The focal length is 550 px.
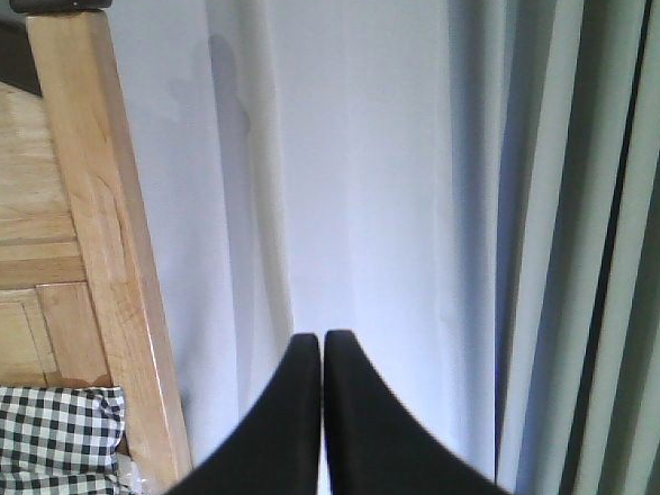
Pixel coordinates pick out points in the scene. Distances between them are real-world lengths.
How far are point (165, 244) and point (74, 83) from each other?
10.55 inches

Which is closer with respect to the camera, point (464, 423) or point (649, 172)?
point (649, 172)

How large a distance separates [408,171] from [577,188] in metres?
0.287

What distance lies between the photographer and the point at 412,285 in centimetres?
75.6

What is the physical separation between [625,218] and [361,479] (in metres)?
0.847

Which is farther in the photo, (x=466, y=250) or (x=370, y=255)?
(x=466, y=250)

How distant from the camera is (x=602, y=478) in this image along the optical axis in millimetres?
1082

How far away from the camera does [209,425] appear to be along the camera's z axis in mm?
808

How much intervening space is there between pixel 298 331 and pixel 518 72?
0.460m

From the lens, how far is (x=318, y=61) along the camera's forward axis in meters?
0.667

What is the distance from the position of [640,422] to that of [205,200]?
80.9cm

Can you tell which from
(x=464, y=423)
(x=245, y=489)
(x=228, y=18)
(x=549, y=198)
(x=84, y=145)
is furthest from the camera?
(x=464, y=423)

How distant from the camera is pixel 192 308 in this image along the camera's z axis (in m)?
0.785

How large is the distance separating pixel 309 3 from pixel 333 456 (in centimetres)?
62.5

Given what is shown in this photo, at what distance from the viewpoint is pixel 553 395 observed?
37.71 inches

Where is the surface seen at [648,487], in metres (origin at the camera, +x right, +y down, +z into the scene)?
(0.623, 0.470, 1.130)

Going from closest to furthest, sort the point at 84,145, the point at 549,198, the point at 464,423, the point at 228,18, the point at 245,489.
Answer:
1. the point at 245,489
2. the point at 84,145
3. the point at 228,18
4. the point at 549,198
5. the point at 464,423

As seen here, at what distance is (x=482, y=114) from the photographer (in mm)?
758

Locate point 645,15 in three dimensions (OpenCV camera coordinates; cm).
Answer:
(40.0, -29.5, 71.5)

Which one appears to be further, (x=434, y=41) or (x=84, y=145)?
(x=434, y=41)

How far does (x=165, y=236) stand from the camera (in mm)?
756

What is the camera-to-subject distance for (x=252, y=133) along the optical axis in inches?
27.11

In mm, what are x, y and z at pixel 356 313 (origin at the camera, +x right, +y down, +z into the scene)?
(37, 91, 772)
